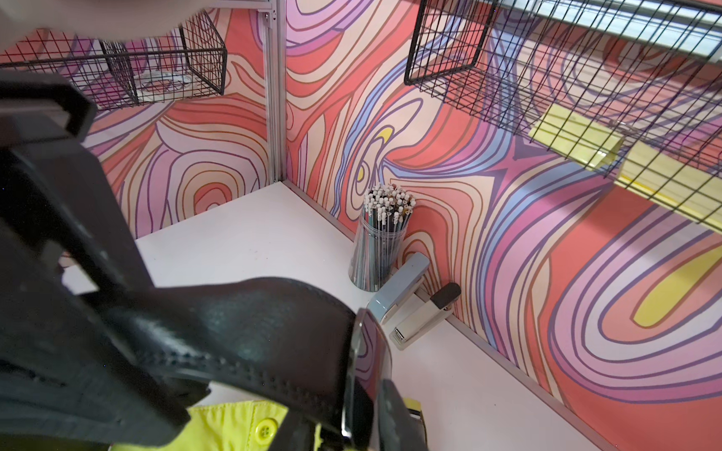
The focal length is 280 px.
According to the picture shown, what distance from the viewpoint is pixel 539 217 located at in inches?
16.73

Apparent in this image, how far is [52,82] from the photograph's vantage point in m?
0.091

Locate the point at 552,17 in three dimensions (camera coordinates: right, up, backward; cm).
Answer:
(19.5, 19.7, -30.2)

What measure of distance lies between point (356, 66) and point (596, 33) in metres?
0.345

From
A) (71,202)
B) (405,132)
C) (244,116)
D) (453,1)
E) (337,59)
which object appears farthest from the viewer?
(244,116)

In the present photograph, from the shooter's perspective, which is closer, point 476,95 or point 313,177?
point 476,95

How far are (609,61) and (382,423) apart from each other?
0.415m

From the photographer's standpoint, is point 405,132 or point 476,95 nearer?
point 476,95

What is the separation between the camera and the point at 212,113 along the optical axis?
0.599m

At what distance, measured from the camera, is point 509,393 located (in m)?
0.470

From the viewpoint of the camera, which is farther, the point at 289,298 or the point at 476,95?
the point at 476,95

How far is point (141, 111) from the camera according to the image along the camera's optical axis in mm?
502

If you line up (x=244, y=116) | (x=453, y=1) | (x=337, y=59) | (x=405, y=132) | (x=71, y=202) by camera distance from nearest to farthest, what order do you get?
1. (x=71, y=202)
2. (x=453, y=1)
3. (x=405, y=132)
4. (x=337, y=59)
5. (x=244, y=116)

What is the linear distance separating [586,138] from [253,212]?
61.7 cm

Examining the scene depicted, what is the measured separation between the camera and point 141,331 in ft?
0.225

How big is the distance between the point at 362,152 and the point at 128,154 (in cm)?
44.5

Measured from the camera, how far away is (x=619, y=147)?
20.3cm

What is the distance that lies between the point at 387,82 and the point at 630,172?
15.31 inches

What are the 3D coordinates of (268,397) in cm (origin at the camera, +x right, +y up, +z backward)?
(-2.5, -4.2, -7.2)

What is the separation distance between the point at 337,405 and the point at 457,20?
0.462m

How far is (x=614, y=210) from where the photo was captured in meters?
0.367

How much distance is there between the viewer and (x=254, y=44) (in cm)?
59.9

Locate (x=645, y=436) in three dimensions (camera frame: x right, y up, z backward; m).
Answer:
(0.416, -0.288, -0.423)
